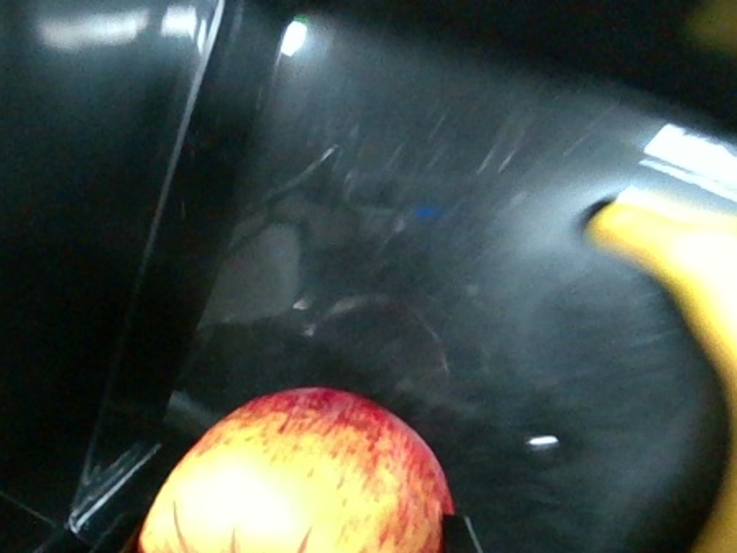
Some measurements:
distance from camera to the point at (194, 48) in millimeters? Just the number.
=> 203
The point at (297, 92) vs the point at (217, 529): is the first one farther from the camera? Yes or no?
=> Yes.
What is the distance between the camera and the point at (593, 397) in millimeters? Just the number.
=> 212
